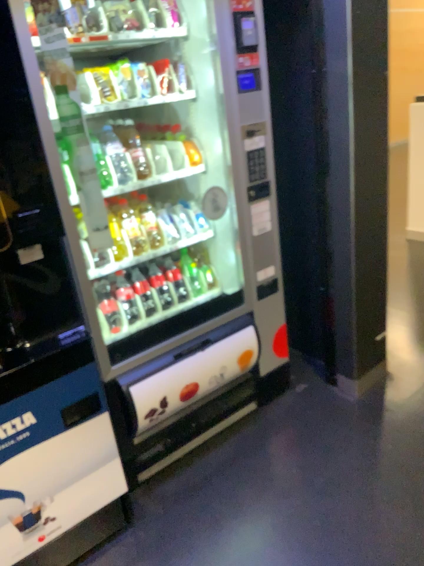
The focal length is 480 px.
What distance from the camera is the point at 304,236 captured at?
2.25 m

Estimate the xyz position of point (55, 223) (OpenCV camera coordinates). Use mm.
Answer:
(-427, -146, 1302)

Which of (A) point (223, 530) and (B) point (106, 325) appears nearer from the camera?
(A) point (223, 530)

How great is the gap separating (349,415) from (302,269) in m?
0.71

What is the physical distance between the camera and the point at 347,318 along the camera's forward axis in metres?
2.01

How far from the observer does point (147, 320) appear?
1.89 m

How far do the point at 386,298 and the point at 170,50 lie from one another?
199cm

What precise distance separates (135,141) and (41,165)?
62 cm

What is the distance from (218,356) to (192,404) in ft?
0.77

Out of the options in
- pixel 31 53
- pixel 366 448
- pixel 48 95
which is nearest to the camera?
pixel 31 53

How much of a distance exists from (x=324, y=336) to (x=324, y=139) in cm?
93

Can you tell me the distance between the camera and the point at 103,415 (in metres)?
1.53

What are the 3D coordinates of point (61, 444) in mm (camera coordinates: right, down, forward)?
(-448, 503, 1429)

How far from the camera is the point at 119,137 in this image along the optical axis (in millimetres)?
1788

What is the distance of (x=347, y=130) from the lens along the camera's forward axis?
5.83ft

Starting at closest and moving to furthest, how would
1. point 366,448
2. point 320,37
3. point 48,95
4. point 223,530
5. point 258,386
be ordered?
point 48,95
point 223,530
point 320,37
point 366,448
point 258,386

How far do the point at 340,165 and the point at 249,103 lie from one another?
42 cm

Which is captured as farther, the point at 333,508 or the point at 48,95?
the point at 333,508

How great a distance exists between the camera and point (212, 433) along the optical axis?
202cm

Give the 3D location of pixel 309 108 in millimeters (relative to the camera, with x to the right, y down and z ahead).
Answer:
(412, -707, 1996)

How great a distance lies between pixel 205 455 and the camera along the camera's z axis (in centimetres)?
196

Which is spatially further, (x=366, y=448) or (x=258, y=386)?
(x=258, y=386)

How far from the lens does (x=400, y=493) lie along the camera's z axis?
1.67 meters
